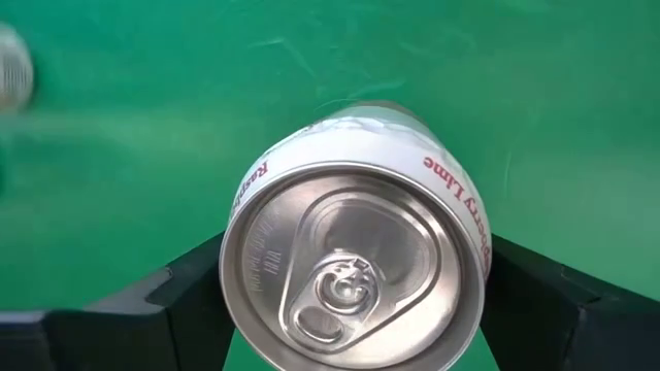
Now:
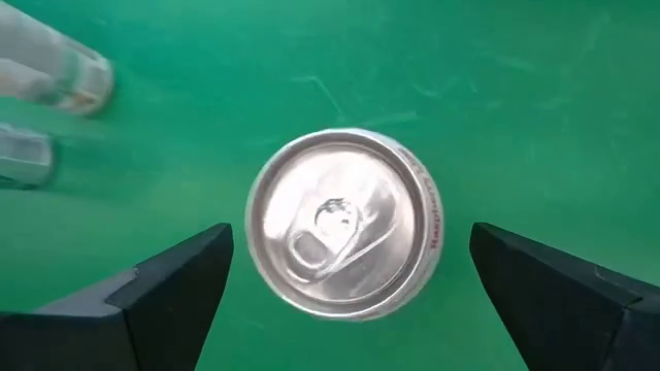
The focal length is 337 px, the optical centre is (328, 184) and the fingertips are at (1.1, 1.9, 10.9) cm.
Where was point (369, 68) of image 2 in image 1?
[347, 24]
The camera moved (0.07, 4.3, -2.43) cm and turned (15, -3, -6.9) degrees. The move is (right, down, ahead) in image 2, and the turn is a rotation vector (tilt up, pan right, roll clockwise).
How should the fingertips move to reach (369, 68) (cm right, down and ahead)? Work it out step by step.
In image 1: (347, 24)
Lens distortion: small
Corrected for the turn = (347, 24) rotated by (-15, 3, 6.9) degrees = (375, 126)
Disparity in y = 126 - 68 = 58 px
Pixels from centre = 126 - 184 = -58 px
Depth = (focal length · move down - pixels from centre · move ahead) / disparity = (337 · 4.3 - (-58) · (-2.43)) / 58 = (1449.1 - 140.94) / 58 = 1308.16 / 58 = 22.6 cm
Right of the camera = (x - centre x) · depth / focal length = (369 - 328) · 22.6 / 337 = 2.7 cm
Down from the camera = (y - centre y) · depth / focal length = (68 - 184) · 22.6 / 337 = -7.8 cm
Offset = (right, down, depth) - fingertips = (2.7, -7.8, 22.6) - (1.1, 1.9, 10.9) = (1.6, -9.7, 11.7) cm
Would closing now pinch that exact spot? no
